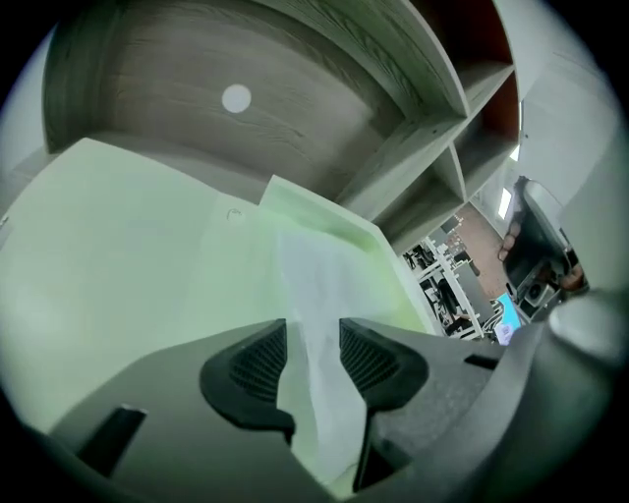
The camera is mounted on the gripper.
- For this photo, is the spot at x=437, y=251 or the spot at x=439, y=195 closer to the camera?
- Between the spot at x=437, y=251 and the spot at x=439, y=195, the one more in the foreground is the spot at x=439, y=195.
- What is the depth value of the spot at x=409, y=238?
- In camera coordinates, the spot at x=409, y=238 has a depth of 44.4 cm.
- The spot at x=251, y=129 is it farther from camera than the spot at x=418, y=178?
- no
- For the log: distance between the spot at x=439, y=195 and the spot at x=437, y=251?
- Measured in 3D, the distance from the spot at x=439, y=195 to the spot at x=437, y=251 is 212.9 cm.
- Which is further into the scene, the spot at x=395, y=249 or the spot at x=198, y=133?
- Of the pair the spot at x=395, y=249 and the spot at x=198, y=133, the one farther out is the spot at x=395, y=249.
